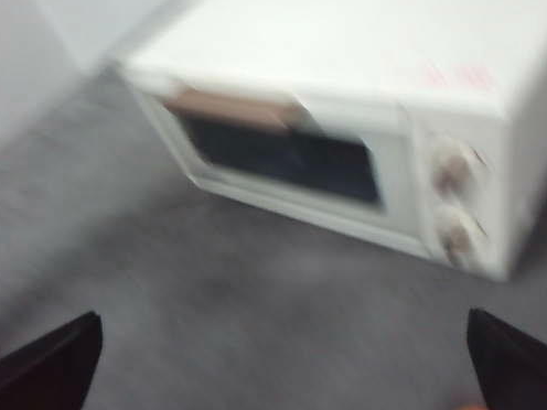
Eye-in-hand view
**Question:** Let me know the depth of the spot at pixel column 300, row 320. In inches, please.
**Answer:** 17.8 inches

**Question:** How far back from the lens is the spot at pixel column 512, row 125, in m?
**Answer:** 0.285 metres

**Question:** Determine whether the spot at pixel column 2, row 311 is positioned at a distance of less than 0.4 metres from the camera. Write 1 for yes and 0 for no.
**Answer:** 0

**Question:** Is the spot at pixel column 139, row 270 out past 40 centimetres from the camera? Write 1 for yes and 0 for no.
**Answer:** 1

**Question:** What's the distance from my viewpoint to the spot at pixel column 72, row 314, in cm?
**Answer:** 54.9 centimetres

